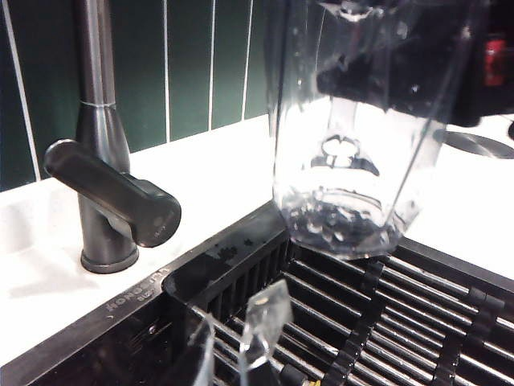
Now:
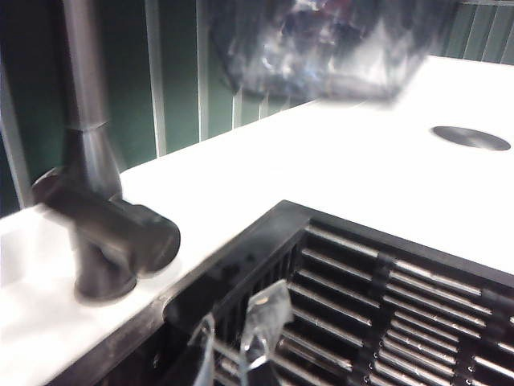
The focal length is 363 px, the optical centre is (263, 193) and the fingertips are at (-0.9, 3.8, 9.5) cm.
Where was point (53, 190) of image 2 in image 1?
[66, 157]
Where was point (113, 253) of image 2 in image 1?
[118, 221]
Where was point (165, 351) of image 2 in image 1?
[161, 318]
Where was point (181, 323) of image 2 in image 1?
[178, 294]
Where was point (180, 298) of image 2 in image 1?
[179, 272]
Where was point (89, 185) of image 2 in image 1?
[99, 156]
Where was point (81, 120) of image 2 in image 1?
[95, 97]
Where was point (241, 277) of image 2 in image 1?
[238, 259]
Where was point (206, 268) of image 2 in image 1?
[205, 248]
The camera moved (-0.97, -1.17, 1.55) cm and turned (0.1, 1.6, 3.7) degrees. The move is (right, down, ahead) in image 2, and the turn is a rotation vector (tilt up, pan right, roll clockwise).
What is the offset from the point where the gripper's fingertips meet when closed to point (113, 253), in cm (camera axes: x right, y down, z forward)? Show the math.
In image 1: (118, 221)
Lens distortion: small
With the camera's turn undone = (118, 221) rotated by (-0.1, -1.6, -3.7) degrees = (108, 232)
Parallax in y = 232 - 253 = -21 px
Pixels from centre = 232 - 193 = 39 px
Depth = (focal length * move down - pixels from centre * move ahead) / parallax = (363 * (-1.17) - 39 * 1.55) / (-21) = (-424.71 - 60.45) / (-21) = -485.16 / (-21) = 23.1 cm
Right of the camera = (x - centre x) * depth / focal length = (113 - 263) * 23.1 / 363 = -9.5 cm
Down from the camera = (y - centre y) * depth / focal length = (253 - 193) * 23.1 / 363 = 3.8 cm
Offset = (right, down, depth) - fingertips = (-9.5, 3.8, 23.1) - (-0.9, 3.8, 9.5) = (-8.6, 0.0, 13.6) cm
Is that point where the fingertips would close? no
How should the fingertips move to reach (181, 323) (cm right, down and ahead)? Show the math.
In image 1: (178, 294)
Lens distortion: small
With the camera's turn undone = (178, 294) rotated by (-0.1, -1.6, -3.7) degrees = (174, 301)
Parallax in y = 301 - 323 = -22 px
Pixels from centre = 301 - 193 = 108 px
Depth = (focal length * move down - pixels from centre * move ahead) / parallax = (363 * (-1.17) - 108 * 1.55) / (-22) = (-424.71 - 167.4) / (-22) = -592.11 / (-22) = 26.9 cm
Right of the camera = (x - centre x) * depth / focal length = (181 - 263) * 26.9 / 363 = -6.1 cm
Down from the camera = (y - centre y) * depth / focal length = (323 - 193) * 26.9 / 363 = 9.6 cm
Offset = (right, down, depth) - fingertips = (-6.1, 9.6, 26.9) - (-0.9, 3.8, 9.5) = (-5.2, 5.8, 17.4) cm
Is that point where the fingertips would close? no
